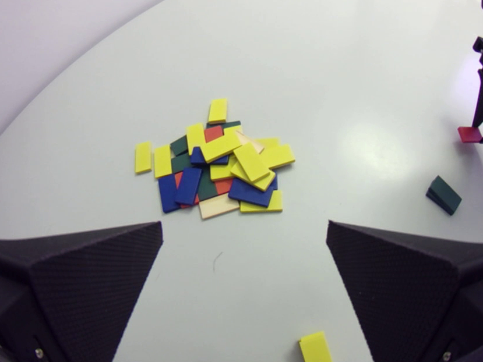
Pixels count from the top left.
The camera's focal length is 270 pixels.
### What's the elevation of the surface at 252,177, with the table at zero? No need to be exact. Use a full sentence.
Measured up from the table, the surface at 252,177 is at 2 cm.

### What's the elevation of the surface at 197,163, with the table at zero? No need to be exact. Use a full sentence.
Relative to the table, the height of the surface at 197,163 is 2 cm.

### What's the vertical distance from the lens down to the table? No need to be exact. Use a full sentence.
The lens's height over the table is 25 cm.

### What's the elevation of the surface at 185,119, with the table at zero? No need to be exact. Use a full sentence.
The surface at 185,119 is 0 cm above the table.

